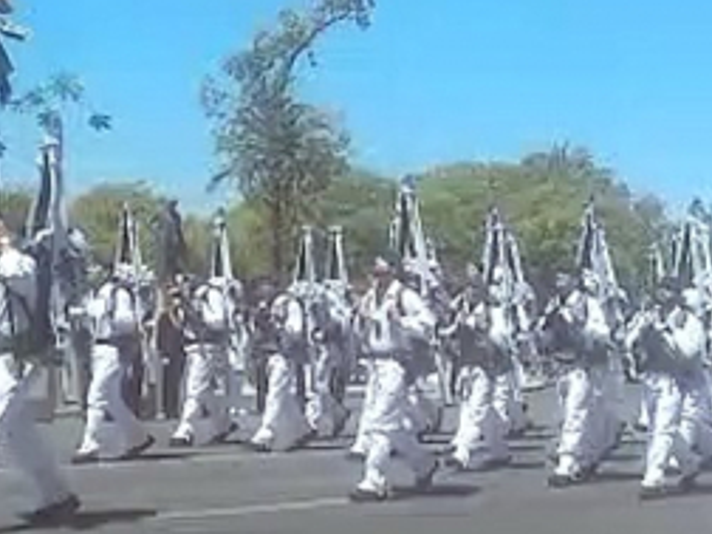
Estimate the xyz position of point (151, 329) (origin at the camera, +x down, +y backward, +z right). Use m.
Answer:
(0.66, -24.41, -2.18)

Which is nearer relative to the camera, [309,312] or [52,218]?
[52,218]

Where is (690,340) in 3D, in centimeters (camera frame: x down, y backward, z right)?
(64, -2019, 293)

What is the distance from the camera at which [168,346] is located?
25.4 m

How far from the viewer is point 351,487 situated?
63.9 feet

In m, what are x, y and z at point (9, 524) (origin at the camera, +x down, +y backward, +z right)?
(1.66, -14.79, -2.23)

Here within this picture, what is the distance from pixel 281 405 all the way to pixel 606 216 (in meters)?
4.88

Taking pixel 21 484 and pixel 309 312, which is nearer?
pixel 21 484

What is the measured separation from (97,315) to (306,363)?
443 centimetres

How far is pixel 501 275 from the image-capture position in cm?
2484

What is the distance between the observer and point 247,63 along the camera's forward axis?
13.6m

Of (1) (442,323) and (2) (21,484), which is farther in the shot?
(1) (442,323)

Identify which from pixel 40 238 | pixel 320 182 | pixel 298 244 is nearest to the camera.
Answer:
pixel 40 238

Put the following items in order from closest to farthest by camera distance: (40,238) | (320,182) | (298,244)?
(40,238) → (320,182) → (298,244)

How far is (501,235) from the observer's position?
79.2 ft

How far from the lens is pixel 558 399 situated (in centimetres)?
2482

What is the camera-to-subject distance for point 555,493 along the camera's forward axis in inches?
771

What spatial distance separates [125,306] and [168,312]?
3676 millimetres

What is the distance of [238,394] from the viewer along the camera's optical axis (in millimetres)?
27207

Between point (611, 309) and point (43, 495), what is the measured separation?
8759 millimetres

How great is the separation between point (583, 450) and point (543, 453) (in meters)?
3.79

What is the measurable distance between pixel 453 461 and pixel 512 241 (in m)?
2.97

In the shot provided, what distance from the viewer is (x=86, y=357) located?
68.9ft
